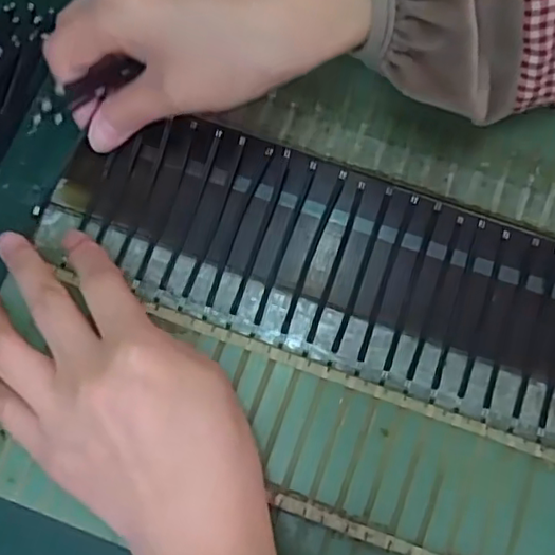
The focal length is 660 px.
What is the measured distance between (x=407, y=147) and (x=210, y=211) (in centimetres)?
10.1

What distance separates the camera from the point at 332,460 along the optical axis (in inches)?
11.02

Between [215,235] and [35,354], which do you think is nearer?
[35,354]

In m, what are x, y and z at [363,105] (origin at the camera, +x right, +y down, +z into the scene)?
(0.042, -0.085, 0.326)

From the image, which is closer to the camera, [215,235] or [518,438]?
[518,438]

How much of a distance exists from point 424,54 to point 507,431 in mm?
166

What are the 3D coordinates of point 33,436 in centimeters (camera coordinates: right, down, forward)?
(-9.7, 6.3, 26.2)

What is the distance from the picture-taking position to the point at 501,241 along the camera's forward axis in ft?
1.005

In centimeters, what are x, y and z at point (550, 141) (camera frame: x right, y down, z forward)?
(13.3, -6.6, 31.8)

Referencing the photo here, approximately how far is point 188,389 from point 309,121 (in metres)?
0.150

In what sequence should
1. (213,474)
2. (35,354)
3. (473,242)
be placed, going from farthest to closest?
(473,242), (35,354), (213,474)

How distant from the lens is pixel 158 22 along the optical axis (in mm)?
261

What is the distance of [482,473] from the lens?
0.902ft

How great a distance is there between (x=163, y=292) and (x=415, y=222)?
123 millimetres

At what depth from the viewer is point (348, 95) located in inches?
12.81

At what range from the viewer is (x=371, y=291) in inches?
11.97

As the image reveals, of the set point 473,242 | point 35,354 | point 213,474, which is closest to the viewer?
point 213,474

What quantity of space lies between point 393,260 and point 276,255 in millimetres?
55

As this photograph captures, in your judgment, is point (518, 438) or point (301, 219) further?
point (301, 219)

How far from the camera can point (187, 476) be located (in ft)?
0.788

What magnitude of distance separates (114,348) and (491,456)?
0.163m

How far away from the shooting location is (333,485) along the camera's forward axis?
27.7 cm

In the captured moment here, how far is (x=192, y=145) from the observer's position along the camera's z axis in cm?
32.1
